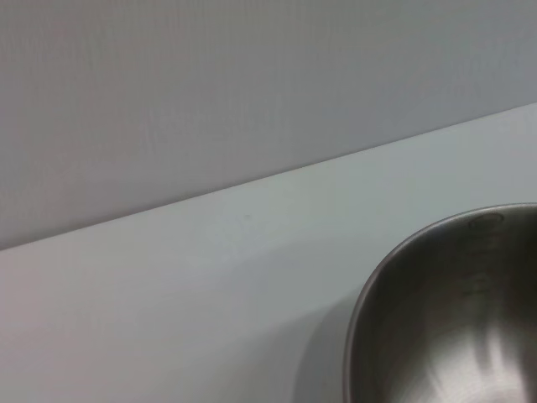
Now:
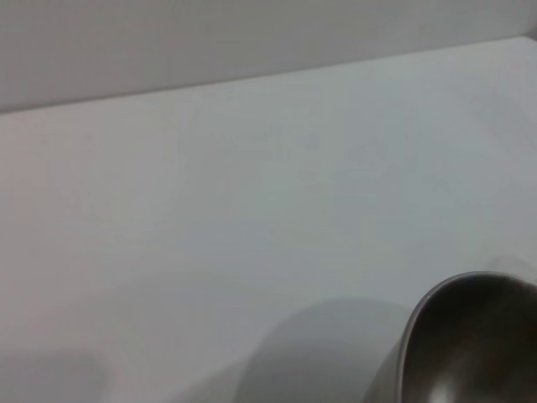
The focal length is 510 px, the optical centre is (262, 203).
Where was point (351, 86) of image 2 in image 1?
[530, 130]
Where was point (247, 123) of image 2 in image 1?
[407, 186]
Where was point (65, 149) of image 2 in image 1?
[225, 231]
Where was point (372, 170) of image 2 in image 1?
out of view
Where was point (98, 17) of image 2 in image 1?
[245, 106]
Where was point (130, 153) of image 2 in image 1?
[285, 229]
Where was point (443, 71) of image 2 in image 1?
out of view
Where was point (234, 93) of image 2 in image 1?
[390, 157]
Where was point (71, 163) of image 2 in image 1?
[231, 244]
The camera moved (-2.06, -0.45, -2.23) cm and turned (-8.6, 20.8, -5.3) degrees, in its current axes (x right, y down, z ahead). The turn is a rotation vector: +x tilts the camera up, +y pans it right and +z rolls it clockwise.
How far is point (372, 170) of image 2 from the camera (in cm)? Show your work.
In image 1: out of view, so can't triangulate
Depth: about 45.4 cm
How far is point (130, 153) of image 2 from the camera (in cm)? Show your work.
In image 1: (285, 229)
Lens distortion: small
Without the rotation = (285, 229) rotated by (8.6, -20.8, 5.3) degrees = (95, 144)
Disparity in x = 95 - 130 = -35 px
Pixels from centre = 95 - 262 = -167 px
Depth = (focal length * move right - pixels from centre * move ahead) / disparity = (510 * (-2.06) - (-167) * (-2.23)) / (-35) = (-1050.6 - 372.41) / (-35) = -1423.01 / (-35) = 40.7 cm
